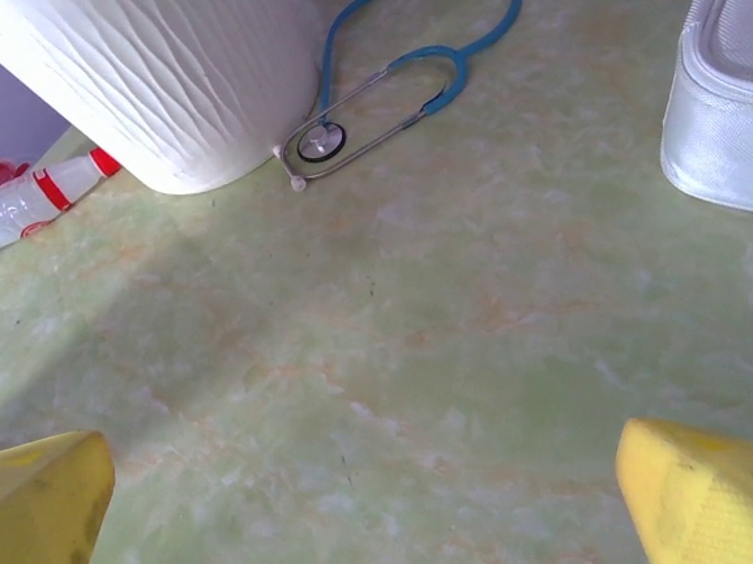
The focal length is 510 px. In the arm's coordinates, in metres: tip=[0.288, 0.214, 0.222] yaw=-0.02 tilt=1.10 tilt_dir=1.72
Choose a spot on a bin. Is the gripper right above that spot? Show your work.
Bin: at (154, 54)
Going straight down, the gripper lands at: (499, 557)
Error right in the picture ≈ -0.171 m
Error up in the picture ≈ 0.308 m
Picture right, in the arm's axes = (cos(yaw), sin(yaw)) = (cos(-0.02), sin(-0.02)) = (1.000, -0.020)
Picture up, in the arm's axes = (-sin(yaw), cos(yaw)) = (0.020, 1.000)
Move = error right × picture right + error up × picture up = -0.171 × (1.000, -0.020) + 0.308 × (0.020, 1.000) = (-0.165, 0.311) m
Goal = tip + move = (0.288, 0.214) + (-0.165, 0.311) = (0.123, 0.525) m
Distance to move = √((-0.165)² + 0.311²) = 0.352 m
Lined up (within 0.02 m)? 0.352 ≥ 0.02, so no
